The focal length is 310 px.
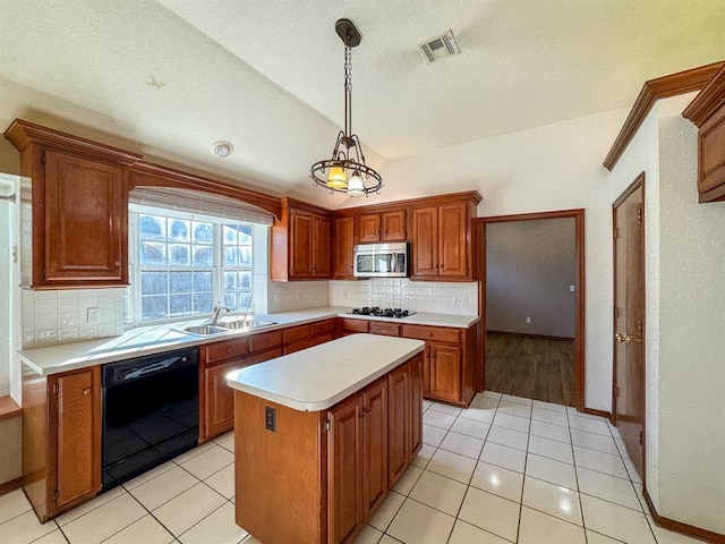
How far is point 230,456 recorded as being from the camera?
2398 millimetres

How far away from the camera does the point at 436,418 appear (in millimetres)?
2998

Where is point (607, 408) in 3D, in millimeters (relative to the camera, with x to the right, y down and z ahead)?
(2407, 1339, 3016)

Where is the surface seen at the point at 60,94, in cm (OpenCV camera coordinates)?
(-193, -113, 197)

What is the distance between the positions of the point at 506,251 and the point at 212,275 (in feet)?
19.5

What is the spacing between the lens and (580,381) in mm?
3105

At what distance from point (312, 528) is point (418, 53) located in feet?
9.31

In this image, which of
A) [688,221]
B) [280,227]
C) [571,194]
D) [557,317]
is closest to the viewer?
[688,221]

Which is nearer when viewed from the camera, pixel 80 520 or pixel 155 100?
pixel 80 520

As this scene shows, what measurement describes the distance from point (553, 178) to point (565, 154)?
0.81 ft

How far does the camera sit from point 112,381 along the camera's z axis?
1986mm

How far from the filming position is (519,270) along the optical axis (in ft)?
22.0

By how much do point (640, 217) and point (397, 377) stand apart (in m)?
1.94

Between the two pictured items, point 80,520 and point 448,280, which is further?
point 448,280

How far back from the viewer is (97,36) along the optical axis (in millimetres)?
1776

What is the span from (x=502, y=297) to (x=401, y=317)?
423cm

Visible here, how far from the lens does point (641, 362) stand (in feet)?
6.63

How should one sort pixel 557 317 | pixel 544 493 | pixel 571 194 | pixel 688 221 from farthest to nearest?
pixel 557 317 → pixel 571 194 → pixel 544 493 → pixel 688 221

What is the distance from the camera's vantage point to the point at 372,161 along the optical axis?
159 inches

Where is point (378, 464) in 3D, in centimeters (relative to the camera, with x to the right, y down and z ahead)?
(9, 110, 176)

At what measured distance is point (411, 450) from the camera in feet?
7.15

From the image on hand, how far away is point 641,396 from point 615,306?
1013mm

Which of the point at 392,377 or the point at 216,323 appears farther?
the point at 216,323
